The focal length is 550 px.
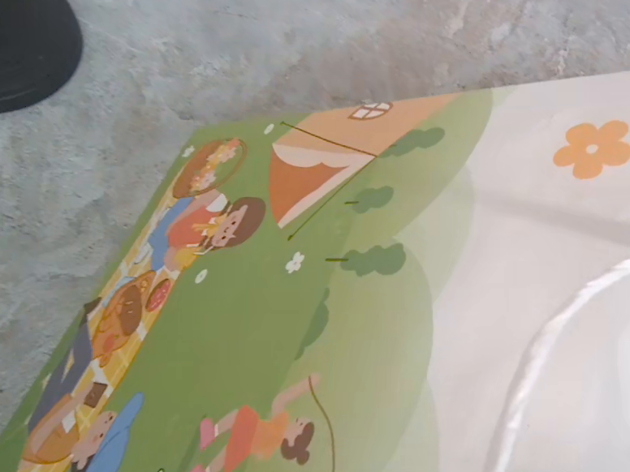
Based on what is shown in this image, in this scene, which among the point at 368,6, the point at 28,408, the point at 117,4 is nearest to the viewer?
the point at 28,408

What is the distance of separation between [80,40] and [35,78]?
0.040m

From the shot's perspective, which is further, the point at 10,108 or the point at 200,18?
the point at 200,18

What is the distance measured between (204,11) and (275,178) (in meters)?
0.260

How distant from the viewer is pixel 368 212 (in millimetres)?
194

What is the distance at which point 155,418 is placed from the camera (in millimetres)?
217

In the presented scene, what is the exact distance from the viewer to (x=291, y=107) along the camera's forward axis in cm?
44.4

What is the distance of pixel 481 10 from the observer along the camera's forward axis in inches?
20.28

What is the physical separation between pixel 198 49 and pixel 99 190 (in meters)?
0.126

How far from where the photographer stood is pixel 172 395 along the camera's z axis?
0.217m

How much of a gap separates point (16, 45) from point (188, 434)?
321 mm

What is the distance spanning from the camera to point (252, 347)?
0.645 ft

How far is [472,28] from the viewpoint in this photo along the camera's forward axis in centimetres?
50.6

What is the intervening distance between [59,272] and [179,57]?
0.169m

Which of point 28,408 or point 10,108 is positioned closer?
point 28,408

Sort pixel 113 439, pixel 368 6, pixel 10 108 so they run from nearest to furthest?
pixel 113 439 → pixel 10 108 → pixel 368 6

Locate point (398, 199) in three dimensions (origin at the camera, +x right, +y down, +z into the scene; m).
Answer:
(0.029, -0.011, 0.187)

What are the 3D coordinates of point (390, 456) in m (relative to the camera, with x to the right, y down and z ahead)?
(0.019, 0.050, 0.128)

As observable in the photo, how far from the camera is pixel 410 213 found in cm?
17.7

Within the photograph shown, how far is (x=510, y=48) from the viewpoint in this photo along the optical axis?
503mm

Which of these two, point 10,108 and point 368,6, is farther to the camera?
point 368,6

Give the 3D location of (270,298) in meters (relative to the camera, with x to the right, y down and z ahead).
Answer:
(-0.013, 0.022, 0.206)

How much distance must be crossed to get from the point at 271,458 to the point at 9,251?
0.279 m
